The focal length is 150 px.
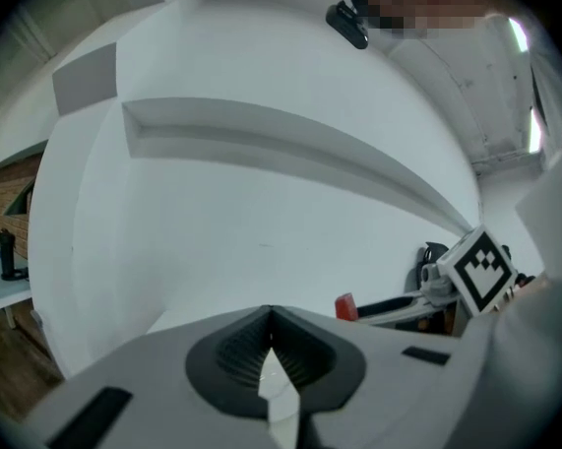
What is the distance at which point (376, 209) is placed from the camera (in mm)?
700

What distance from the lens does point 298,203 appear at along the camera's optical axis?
1.863ft

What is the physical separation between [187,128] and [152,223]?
379 millimetres

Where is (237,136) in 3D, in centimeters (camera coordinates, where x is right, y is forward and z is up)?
(-16.2, 51.5, 34.1)

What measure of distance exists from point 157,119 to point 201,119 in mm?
175

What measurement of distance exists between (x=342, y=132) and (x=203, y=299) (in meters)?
0.769

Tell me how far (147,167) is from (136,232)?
23.7cm

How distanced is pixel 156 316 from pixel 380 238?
1.048 meters

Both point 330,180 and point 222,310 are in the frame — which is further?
point 330,180

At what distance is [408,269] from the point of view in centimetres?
79.3

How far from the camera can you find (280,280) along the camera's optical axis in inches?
20.67

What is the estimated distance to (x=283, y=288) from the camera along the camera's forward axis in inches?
20.75

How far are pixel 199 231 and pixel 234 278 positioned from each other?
0.199 m

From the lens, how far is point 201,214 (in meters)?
0.459

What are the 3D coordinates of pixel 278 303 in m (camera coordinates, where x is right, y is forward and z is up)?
(-0.009, 0.513, -0.298)

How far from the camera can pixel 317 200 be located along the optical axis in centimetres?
59.3

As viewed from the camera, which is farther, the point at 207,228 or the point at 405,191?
the point at 405,191

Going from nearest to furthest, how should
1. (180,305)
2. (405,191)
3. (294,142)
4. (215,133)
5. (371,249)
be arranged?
1. (180,305)
2. (215,133)
3. (294,142)
4. (371,249)
5. (405,191)

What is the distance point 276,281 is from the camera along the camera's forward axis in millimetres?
520

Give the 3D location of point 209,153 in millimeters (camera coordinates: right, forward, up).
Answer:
(-257, 480, 263)

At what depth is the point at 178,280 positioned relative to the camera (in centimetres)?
41.6

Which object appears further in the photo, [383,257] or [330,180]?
[383,257]

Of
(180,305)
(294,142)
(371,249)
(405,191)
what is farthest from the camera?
(405,191)
